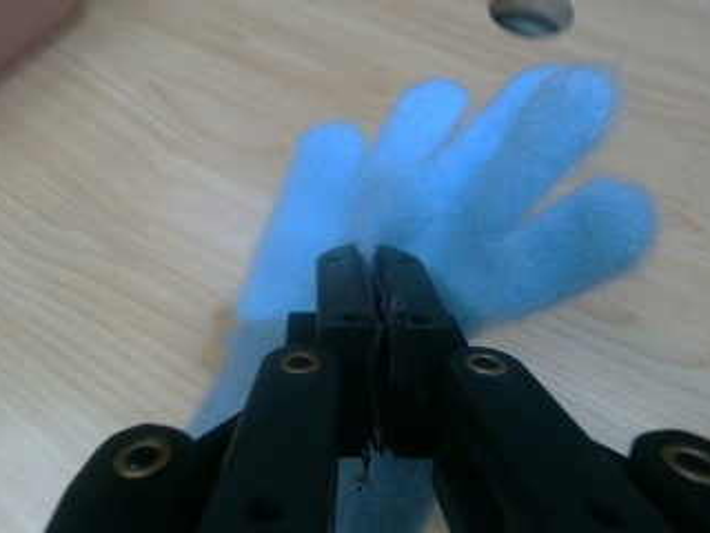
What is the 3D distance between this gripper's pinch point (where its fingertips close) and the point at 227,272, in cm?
12.0

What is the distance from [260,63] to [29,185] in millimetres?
144

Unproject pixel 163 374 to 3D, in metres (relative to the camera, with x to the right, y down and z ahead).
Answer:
(-0.080, 0.045, 0.195)

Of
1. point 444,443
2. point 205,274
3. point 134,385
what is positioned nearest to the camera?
point 444,443

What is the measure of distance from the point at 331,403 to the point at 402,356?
19mm

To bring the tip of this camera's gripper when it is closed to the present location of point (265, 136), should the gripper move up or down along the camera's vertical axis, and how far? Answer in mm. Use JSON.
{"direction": "up", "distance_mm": 76}

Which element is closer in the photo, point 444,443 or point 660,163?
point 444,443

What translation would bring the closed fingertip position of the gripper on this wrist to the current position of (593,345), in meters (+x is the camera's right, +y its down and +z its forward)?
(0.097, 0.026, 0.092)

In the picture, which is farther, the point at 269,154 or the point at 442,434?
the point at 269,154

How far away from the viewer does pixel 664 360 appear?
203 mm

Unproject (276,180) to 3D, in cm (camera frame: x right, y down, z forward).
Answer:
(-4.0, -4.3, 24.1)

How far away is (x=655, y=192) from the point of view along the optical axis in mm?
241

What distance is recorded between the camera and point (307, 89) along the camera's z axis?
0.884ft

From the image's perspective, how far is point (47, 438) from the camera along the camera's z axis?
0.600 feet

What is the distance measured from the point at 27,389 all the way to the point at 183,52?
207mm

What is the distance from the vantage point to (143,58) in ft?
0.922

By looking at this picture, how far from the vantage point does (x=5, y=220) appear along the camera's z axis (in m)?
0.228

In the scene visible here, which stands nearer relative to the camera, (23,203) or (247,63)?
(23,203)

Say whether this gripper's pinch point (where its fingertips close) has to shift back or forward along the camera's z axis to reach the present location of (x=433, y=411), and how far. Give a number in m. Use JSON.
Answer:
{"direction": "back", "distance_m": 0.032}

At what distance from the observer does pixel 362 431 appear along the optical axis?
8.4 centimetres

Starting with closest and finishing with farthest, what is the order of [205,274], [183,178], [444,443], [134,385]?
[444,443]
[134,385]
[205,274]
[183,178]

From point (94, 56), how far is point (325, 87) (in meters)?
0.146

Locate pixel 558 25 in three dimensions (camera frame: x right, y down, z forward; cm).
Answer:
(12.0, -14.3, 29.5)

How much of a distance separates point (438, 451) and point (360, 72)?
242 millimetres

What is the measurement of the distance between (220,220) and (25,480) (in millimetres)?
133

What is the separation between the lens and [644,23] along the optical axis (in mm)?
295

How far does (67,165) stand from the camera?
244 millimetres
